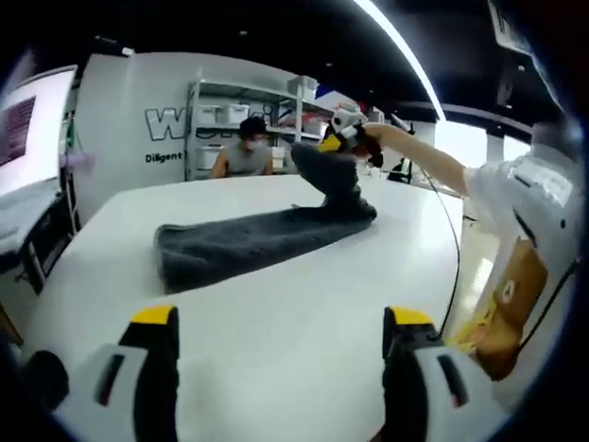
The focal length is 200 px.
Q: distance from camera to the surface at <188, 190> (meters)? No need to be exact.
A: Roughly 0.80 meters.
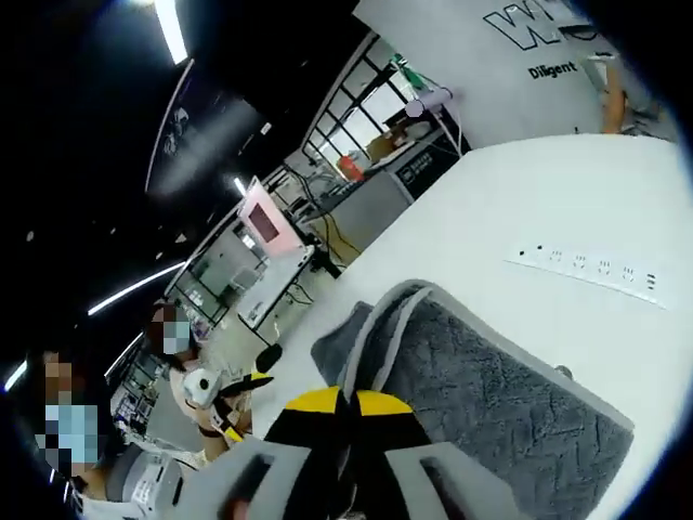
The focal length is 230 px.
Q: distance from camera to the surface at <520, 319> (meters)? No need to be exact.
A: Roughly 0.22 meters.
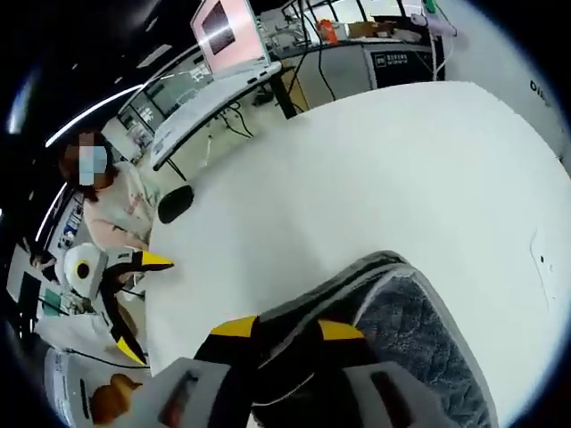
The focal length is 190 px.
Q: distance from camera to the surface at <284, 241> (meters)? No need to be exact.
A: Roughly 0.22 meters.
